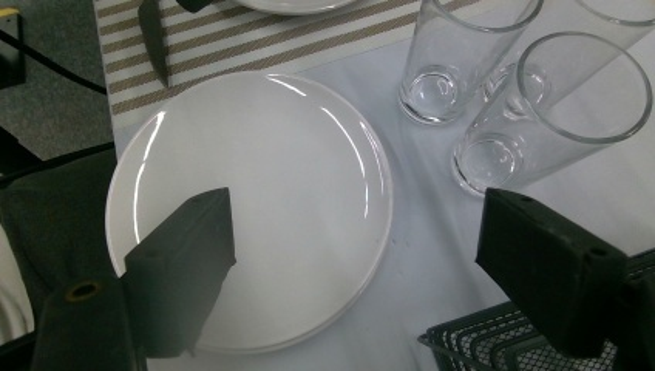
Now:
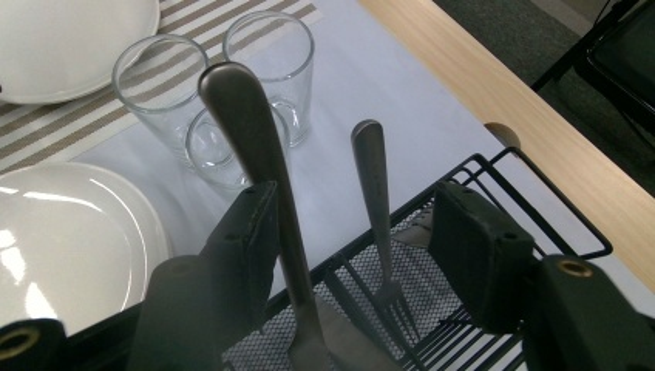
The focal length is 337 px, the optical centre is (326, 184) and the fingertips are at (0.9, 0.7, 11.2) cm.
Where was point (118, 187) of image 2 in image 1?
[344, 114]
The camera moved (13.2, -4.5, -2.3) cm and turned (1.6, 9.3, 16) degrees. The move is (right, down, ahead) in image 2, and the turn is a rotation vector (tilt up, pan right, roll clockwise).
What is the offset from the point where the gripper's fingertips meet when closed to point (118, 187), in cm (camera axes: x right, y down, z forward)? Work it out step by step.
Same point in image 1: (344, 114)
Lens distortion: small
Without the rotation = (344, 114) rotated by (-1.6, -9.3, -16) degrees = (271, 128)
Parallax in x = 271 - 118 = 153 px
Pixels from centre = 271 - 326 = -55 px
Depth = (focal length * move right - pixels from centre * move ahead) / parallax = (337 * 13.2 - (-55) * (-2.3)) / 153 = (4448.4 - 126.5) / 153 = 4321.9 / 153 = 28.2 cm
Right of the camera ~ -17.6 cm
Down from the camera ~ 0.3 cm
From the fingertips = (right, down, depth) - fingertips = (-17.6, 0.3, 28.2) - (0.9, 0.7, 11.2) = (-18.5, -0.4, 17.0) cm
Would closing now pinch that exact spot? no
